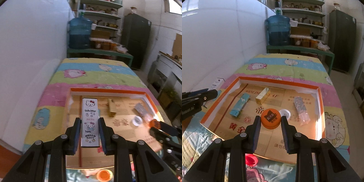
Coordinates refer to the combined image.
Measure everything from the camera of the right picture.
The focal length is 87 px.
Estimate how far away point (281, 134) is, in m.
0.179
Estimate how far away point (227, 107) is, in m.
0.239
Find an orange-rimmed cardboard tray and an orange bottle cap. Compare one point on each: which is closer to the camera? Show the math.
Orange-rimmed cardboard tray: pixel (280, 82), depth: about 28.4 cm
Orange bottle cap: pixel (271, 118), depth: about 11.8 cm
Comparison: 11.8 < 28.4
Closer to the camera: orange bottle cap
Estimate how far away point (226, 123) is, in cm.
20.3
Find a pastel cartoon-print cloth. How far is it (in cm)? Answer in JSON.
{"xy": [301, 67], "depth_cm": 42.7}
